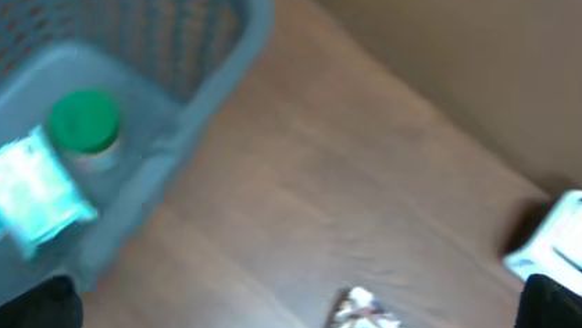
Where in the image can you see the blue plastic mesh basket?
(150,4)

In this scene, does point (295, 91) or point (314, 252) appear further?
point (295, 91)

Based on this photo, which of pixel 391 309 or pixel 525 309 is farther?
pixel 391 309

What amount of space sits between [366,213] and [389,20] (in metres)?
0.290

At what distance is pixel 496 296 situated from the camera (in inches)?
3.41

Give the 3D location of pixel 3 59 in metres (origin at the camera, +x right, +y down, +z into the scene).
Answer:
(-0.328, -0.120, 0.497)

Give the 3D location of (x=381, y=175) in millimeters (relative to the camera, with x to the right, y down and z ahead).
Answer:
(126, 16, 640)

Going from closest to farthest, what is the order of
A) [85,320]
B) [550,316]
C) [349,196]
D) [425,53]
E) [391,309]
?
[550,316] < [85,320] < [391,309] < [349,196] < [425,53]

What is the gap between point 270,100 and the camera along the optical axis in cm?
63.9

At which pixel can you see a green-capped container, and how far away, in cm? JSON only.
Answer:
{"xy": [86, 120], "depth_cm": 45.0}

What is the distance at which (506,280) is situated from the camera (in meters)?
0.630

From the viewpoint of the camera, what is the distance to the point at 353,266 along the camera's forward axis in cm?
58.6

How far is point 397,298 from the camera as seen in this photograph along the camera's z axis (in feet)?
1.922

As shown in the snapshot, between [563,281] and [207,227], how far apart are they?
1.485 ft

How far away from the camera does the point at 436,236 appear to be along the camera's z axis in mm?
628

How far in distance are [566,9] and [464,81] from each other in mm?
177

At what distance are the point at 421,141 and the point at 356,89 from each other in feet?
0.405

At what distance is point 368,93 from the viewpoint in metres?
0.682

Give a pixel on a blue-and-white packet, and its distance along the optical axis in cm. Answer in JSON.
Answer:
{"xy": [6, 198], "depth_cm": 46.3}

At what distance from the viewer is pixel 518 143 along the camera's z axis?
0.671 meters
